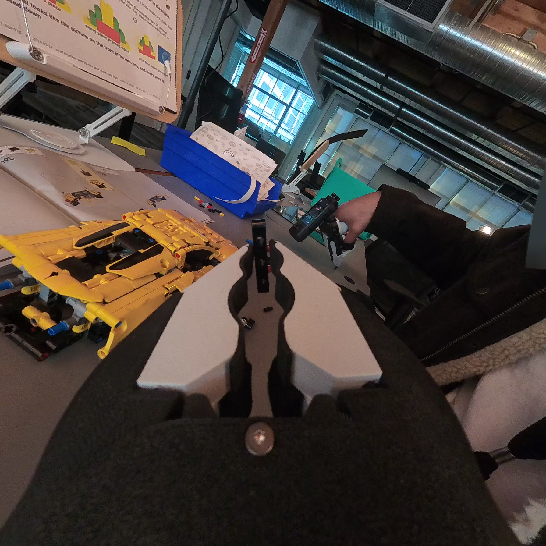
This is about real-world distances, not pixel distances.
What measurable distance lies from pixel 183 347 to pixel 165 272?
0.527 ft

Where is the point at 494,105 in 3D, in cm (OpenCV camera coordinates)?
(362.1, -275.7, 409.9)

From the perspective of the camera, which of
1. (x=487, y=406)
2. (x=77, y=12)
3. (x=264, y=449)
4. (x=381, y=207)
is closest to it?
(x=264, y=449)

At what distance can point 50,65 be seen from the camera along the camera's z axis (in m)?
0.273

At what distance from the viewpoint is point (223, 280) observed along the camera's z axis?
3.98 inches

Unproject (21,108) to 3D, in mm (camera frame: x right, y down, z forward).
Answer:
(-1838, -1196, 1701)

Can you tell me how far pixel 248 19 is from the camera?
485.9 centimetres

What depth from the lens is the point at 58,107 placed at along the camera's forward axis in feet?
7.334

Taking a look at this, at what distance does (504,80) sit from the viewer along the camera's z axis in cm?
267.6

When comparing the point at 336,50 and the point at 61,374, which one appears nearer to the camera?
the point at 61,374

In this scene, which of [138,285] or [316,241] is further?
[316,241]

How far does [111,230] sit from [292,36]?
6.376 meters

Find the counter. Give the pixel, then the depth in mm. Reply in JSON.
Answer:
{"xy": [20, 402], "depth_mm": 137}

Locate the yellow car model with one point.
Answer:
(99, 269)

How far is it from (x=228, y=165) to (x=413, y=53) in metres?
5.274

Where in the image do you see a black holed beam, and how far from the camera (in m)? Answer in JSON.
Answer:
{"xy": [260, 257], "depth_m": 0.146}

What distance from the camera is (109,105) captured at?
3.326 m

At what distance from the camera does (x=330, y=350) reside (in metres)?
0.074

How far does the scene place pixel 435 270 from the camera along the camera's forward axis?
525 millimetres

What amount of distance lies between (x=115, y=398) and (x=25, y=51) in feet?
1.344
